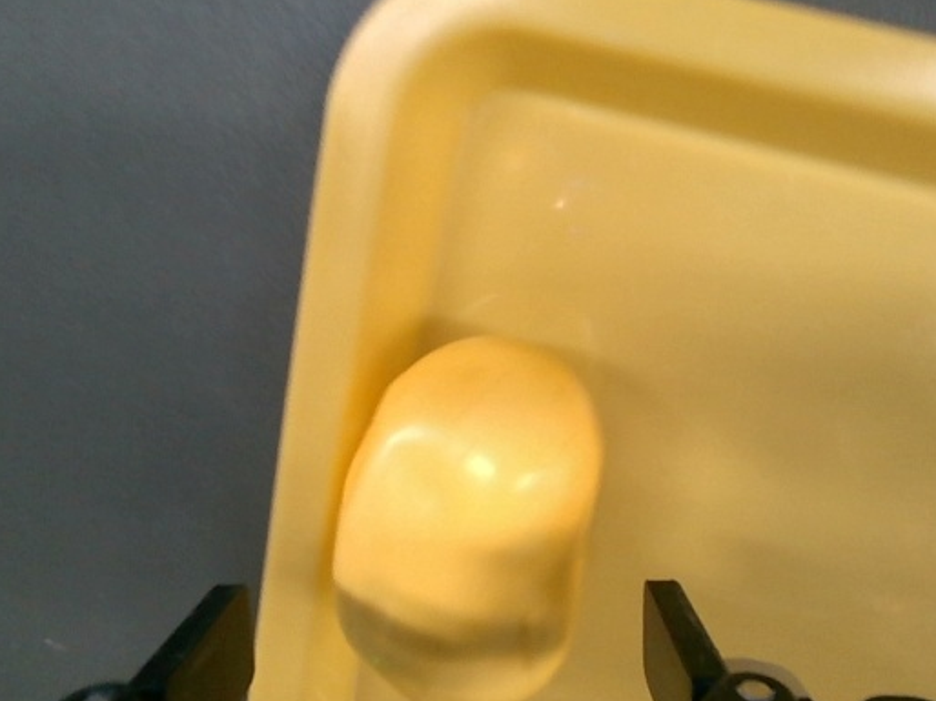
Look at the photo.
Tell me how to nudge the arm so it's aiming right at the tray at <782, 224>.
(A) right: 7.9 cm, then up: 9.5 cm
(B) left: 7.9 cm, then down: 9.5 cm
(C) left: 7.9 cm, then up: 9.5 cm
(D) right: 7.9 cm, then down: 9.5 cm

A

